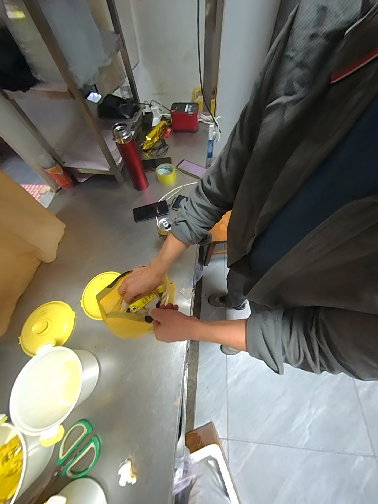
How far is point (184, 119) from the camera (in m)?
0.947
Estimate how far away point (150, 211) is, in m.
0.774
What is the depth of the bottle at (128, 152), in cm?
74.9
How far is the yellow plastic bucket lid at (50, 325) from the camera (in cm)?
56.8
